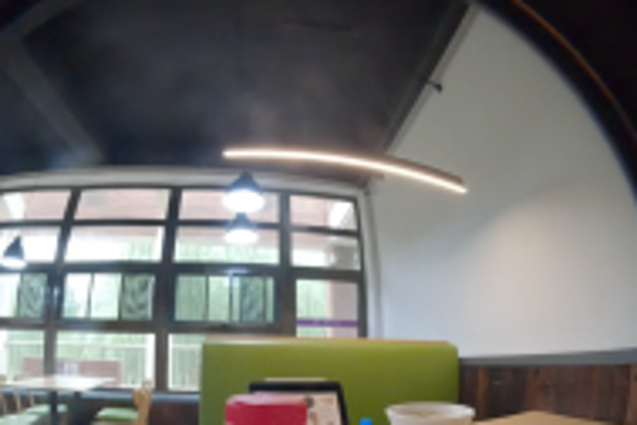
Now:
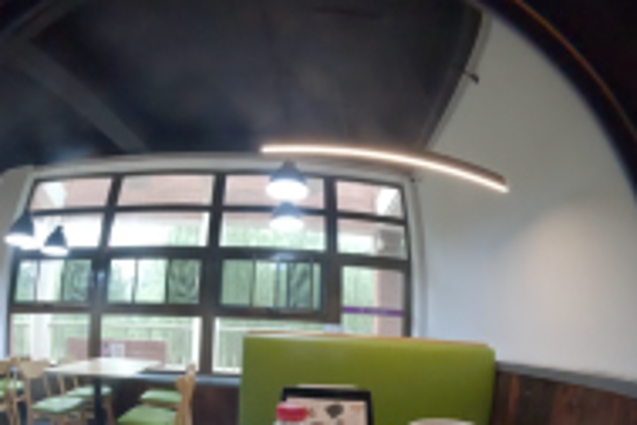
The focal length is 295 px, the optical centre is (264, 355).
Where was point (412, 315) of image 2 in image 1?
[367, 324]
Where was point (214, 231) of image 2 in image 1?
[167, 246]
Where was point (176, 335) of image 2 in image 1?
[129, 355]
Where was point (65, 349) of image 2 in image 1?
[21, 368]
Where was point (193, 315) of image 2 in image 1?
[147, 332]
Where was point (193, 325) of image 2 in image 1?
[147, 343]
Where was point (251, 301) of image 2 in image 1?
[204, 317]
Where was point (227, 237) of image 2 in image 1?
[180, 253]
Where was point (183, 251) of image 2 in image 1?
[137, 266]
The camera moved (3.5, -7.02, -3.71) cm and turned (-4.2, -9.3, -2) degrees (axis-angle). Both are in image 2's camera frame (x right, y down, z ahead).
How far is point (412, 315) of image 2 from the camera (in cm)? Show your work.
In image 1: (367, 324)
Lens distortion: too large to triangulate
Estimated depth ~ 298.0 cm
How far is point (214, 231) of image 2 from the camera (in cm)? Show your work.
In image 1: (167, 246)
Lens distortion: too large to triangulate
Estimated depth ~ 306.2 cm
